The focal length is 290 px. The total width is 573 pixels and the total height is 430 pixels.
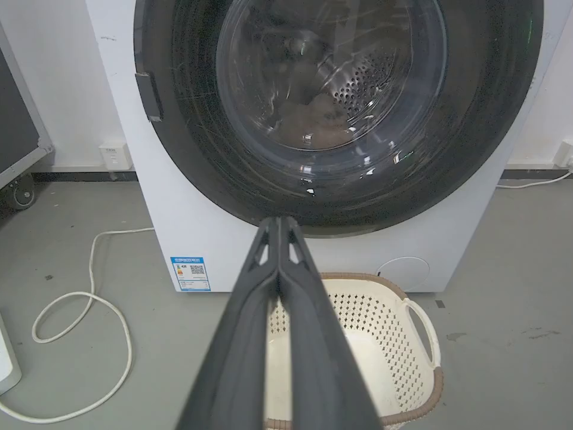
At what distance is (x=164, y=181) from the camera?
19.20 inches

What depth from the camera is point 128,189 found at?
3.559 ft

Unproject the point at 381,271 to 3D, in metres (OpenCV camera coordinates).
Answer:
(0.199, 0.120, 0.619)

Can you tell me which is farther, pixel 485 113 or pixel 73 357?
pixel 73 357

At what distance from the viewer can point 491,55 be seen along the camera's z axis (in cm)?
33.8

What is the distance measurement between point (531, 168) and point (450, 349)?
2.836ft

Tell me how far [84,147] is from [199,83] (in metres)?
0.917

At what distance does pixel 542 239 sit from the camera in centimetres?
83.6

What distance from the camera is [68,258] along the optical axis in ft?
2.626

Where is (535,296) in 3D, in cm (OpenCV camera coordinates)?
(59.4, 19.5, 68.4)

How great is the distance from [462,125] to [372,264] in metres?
0.319

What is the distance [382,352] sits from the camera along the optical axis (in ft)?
1.862

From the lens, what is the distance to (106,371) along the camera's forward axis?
0.555 m

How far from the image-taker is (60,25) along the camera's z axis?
809mm

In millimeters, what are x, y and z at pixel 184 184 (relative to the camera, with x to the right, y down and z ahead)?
(-174, -52, 491)

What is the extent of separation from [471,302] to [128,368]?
75.0cm

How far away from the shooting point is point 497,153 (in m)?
0.454

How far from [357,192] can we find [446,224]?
0.689ft

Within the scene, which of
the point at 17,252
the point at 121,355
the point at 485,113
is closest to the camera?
the point at 485,113

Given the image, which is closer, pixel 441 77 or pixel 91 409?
pixel 441 77

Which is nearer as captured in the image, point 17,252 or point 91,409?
point 91,409

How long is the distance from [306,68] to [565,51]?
3.153 ft

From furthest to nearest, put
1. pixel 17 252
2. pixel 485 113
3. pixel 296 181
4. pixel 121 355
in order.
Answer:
pixel 17 252 → pixel 121 355 → pixel 296 181 → pixel 485 113
